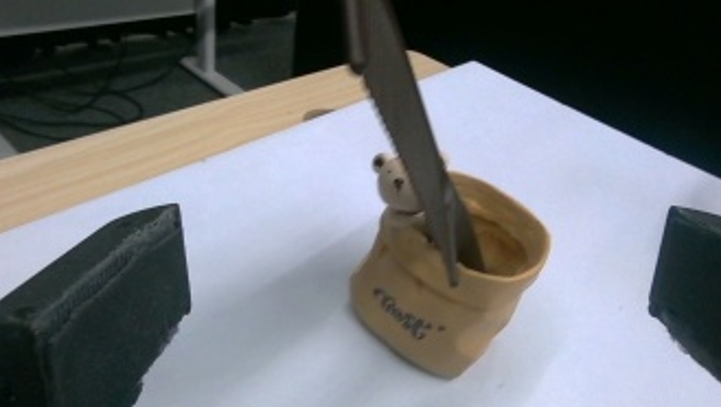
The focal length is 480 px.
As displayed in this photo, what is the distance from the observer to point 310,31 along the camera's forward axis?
1.603m

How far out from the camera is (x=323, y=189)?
343 mm

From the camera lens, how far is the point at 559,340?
27.5cm

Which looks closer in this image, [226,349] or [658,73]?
[226,349]

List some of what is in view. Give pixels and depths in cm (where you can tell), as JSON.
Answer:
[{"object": "table", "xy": [77, 163], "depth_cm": 35.1}, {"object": "dark comb", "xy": [402, 114]}]

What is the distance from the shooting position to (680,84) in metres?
1.025

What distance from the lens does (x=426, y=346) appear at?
228 mm

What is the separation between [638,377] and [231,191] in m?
0.273

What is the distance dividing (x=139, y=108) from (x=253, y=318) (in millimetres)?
1543

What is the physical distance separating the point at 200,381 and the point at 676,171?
47.3 centimetres

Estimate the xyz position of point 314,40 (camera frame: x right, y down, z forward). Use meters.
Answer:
(-0.156, -0.558, 1.615)

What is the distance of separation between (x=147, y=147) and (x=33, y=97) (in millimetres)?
1470

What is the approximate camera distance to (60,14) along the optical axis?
138.9 centimetres

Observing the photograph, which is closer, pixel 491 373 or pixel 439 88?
pixel 491 373

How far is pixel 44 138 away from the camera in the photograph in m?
1.389

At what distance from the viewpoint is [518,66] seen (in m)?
1.324

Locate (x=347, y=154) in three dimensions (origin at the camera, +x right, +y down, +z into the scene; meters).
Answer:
(-0.010, -0.040, 0.383)
